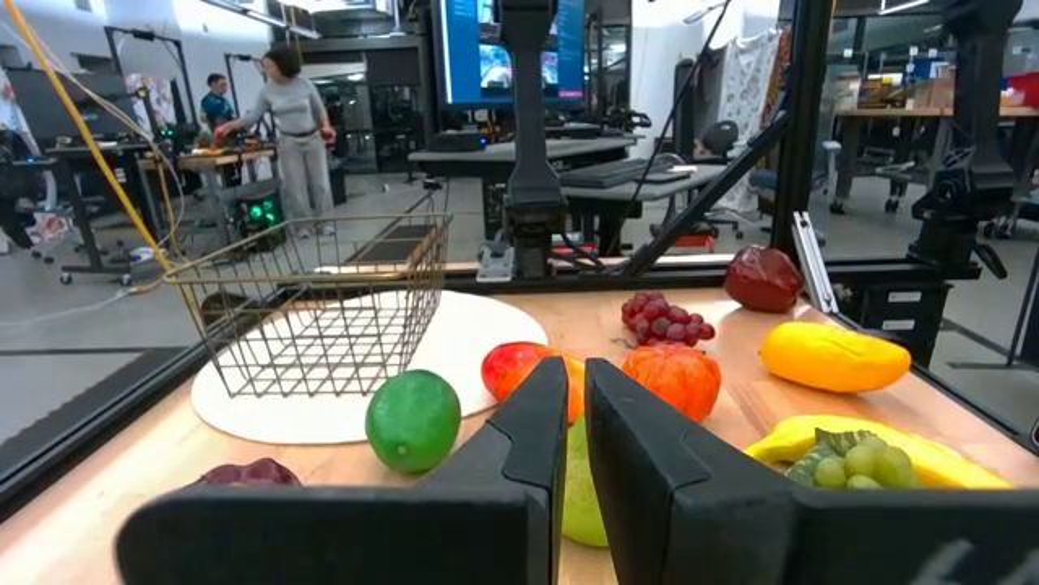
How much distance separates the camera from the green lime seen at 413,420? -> Approx. 0.355 m.
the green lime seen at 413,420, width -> Approx. 0.065 m.
